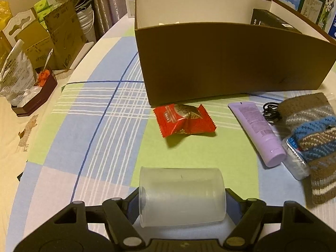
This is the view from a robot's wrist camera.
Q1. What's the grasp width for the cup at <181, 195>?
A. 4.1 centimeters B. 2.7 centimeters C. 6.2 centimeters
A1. C

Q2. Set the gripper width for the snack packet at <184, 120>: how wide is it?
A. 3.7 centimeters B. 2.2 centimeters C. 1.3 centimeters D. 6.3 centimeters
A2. A

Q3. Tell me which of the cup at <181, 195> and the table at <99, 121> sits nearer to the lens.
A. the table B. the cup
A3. B

